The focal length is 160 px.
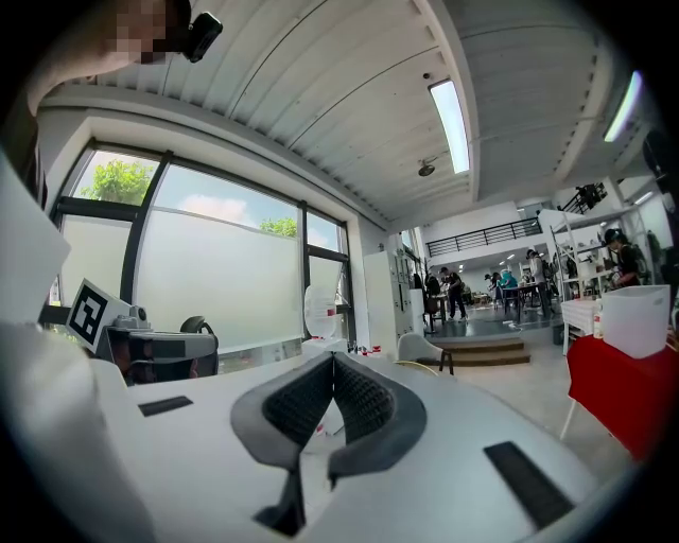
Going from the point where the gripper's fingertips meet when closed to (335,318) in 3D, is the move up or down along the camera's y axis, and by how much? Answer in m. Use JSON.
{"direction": "down", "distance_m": 0.332}

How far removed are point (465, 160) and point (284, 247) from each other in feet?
7.581

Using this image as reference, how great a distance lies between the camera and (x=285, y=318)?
1.762 meters

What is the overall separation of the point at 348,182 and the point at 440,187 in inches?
62.59

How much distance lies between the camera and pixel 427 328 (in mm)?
3447

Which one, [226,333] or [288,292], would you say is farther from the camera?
[288,292]

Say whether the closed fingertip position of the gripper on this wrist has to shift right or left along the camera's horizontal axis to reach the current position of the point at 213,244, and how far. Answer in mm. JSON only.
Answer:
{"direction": "left", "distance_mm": 1144}

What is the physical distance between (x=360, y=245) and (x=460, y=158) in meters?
1.794

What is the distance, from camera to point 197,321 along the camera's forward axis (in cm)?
61.5

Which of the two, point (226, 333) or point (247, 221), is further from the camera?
point (247, 221)

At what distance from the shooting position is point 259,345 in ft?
4.876

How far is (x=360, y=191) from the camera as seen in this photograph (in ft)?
7.878

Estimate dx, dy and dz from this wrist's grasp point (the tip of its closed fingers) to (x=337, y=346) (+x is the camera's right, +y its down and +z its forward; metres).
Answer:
(0.025, 0.544, 1.169)

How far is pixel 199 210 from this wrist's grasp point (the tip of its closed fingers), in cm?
182.2

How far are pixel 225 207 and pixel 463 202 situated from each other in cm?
367.4

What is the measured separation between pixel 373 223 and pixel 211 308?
2.974 metres

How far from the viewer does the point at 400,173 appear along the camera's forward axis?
1978 mm

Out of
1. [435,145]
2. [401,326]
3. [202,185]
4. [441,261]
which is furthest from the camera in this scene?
[441,261]

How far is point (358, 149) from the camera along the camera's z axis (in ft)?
5.199

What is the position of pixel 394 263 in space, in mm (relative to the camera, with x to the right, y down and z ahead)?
(887, -176, 2349)

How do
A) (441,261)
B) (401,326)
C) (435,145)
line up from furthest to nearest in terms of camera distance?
(441,261) > (401,326) > (435,145)

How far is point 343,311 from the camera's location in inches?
96.15

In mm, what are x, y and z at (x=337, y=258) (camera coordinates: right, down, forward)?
(32, -263, 2485)

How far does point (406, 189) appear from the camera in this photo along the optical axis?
7.673 ft

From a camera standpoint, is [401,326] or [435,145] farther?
[401,326]

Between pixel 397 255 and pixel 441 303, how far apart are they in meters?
2.430

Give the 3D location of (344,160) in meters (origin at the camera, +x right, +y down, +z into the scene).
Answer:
(0.106, -1.441, 1.760)
